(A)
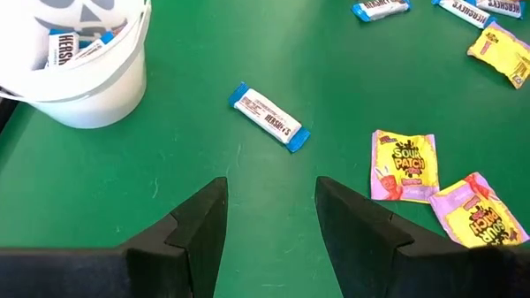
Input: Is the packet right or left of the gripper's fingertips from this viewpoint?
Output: right
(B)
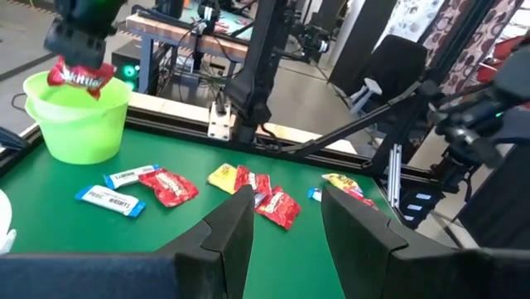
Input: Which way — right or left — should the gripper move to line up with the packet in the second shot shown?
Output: left
